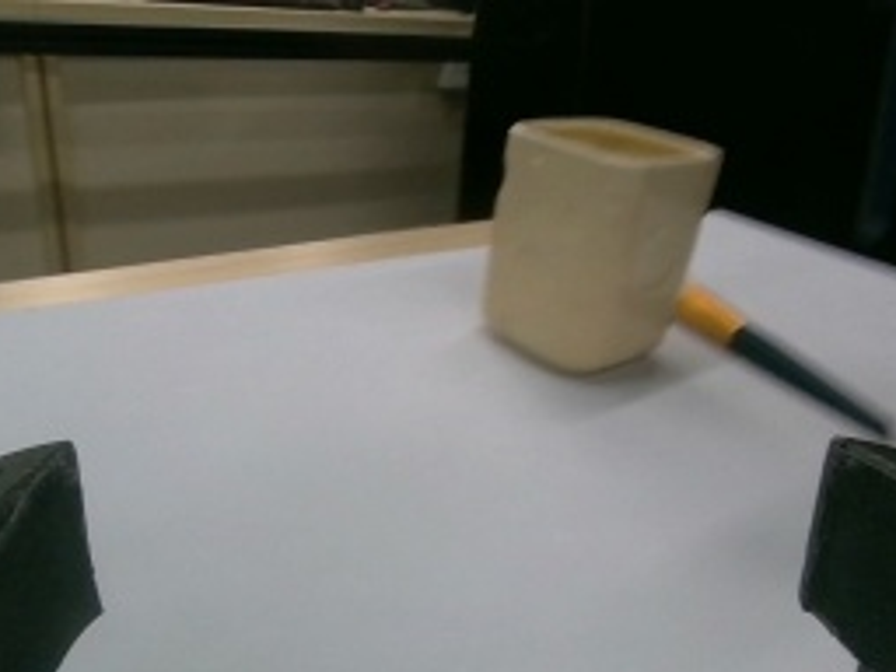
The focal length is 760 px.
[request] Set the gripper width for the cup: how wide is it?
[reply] 3.9 in
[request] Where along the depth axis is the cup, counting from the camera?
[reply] 13.7 in
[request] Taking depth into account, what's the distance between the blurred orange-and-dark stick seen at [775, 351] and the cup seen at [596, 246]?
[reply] 5.3 in
